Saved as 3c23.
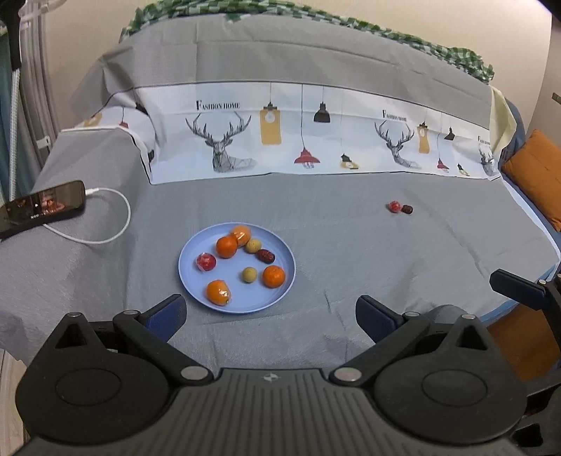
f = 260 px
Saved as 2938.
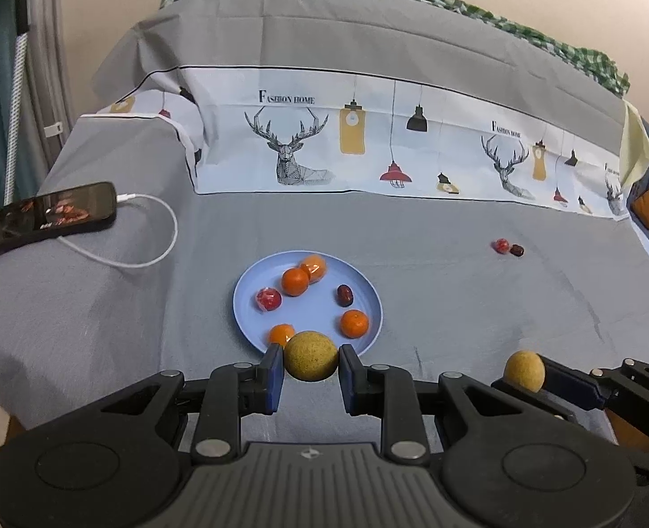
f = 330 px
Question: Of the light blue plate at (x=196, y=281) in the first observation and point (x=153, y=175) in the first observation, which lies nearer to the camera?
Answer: The light blue plate at (x=196, y=281) in the first observation

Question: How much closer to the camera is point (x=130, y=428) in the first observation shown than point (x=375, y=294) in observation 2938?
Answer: 421 mm

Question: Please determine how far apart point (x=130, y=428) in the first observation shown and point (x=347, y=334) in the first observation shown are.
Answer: ~380 mm

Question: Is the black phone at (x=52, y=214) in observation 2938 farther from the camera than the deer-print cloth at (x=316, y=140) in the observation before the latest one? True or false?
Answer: False

